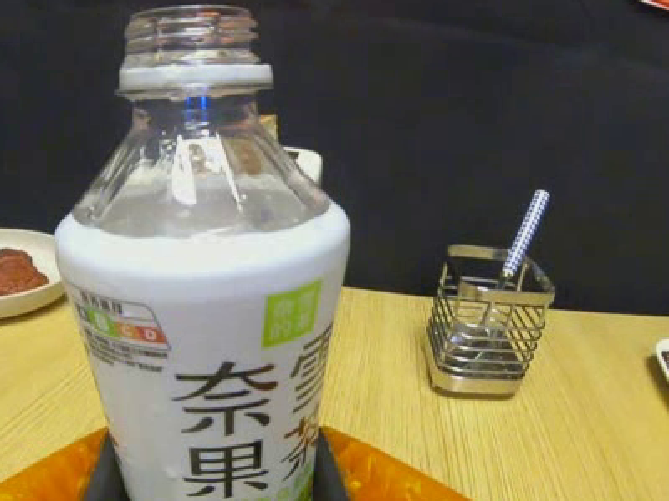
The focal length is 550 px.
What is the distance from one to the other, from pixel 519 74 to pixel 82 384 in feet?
1.527

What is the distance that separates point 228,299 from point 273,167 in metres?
0.028

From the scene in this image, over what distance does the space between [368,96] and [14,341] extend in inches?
15.45

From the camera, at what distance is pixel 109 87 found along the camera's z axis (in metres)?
0.528

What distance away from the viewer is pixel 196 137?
0.289 ft

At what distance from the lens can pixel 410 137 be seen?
0.498 meters

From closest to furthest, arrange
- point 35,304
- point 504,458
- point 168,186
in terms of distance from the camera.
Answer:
point 168,186, point 504,458, point 35,304

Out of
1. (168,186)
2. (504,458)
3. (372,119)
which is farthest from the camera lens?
(372,119)

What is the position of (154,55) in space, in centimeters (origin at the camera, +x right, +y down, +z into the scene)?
(-3.0, -3.9, 8.5)

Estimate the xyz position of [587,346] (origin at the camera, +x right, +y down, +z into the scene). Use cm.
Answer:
(22.7, 9.8, 44.2)

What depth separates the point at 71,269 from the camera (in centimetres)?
8.3

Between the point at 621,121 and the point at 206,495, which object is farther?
the point at 621,121

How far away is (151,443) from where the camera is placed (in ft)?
0.319

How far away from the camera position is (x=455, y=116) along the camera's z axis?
48.4 cm

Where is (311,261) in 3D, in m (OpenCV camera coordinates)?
(-0.004, 0.002, 0.088)

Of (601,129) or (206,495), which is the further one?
(601,129)

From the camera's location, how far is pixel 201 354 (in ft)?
0.280

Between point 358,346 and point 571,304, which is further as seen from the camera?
point 571,304

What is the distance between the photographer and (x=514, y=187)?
0.500m

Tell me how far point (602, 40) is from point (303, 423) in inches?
19.44

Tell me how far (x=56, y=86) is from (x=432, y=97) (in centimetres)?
41.3

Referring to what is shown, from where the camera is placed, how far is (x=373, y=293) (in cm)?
50.9

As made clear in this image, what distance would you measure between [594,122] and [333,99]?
253 mm
